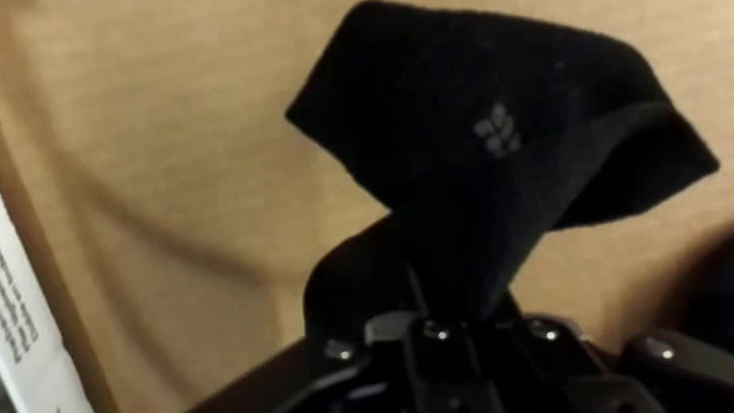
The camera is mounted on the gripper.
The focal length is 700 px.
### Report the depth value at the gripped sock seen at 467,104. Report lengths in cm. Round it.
13

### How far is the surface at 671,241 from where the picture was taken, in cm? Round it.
25

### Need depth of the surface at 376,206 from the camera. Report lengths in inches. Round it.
9

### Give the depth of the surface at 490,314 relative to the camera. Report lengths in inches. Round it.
6

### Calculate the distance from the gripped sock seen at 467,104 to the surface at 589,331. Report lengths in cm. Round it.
15

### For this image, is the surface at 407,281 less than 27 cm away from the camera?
yes

